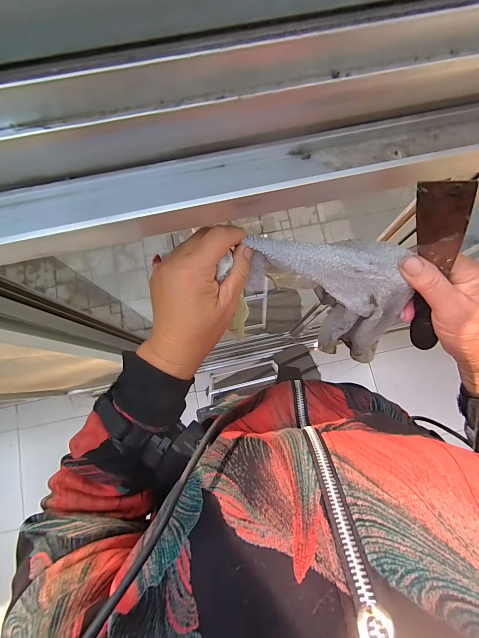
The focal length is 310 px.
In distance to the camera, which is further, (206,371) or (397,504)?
(206,371)

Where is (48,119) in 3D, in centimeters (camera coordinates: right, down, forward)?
(-10.6, -11.1, 17.1)

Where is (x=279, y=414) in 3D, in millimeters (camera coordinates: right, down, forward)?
(39, 91, 294)

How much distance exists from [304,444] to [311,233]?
2244mm

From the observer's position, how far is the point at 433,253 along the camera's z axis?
25.1 cm

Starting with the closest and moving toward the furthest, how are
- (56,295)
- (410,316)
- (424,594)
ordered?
(424,594)
(410,316)
(56,295)

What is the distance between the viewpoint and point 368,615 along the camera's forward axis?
12.5 centimetres

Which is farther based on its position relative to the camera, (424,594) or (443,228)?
(443,228)

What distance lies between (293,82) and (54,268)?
2485 millimetres

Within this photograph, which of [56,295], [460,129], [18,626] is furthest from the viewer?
[56,295]

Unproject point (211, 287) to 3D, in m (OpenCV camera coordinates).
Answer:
(-0.022, -0.025, 0.244)

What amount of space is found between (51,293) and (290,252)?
2535mm

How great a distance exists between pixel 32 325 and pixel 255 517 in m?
0.488

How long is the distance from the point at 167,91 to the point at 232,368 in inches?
73.89

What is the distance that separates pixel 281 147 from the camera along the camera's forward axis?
0.228 metres

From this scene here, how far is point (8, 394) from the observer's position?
3.610 feet

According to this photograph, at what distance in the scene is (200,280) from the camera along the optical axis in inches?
9.33

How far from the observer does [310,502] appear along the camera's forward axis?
0.578 feet

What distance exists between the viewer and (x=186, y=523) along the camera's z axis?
7.53 inches

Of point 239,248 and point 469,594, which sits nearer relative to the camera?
point 469,594

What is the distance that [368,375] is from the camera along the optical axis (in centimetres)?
199.6

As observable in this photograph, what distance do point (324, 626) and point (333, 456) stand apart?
0.283 ft

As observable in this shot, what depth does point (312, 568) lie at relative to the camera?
0.148 meters
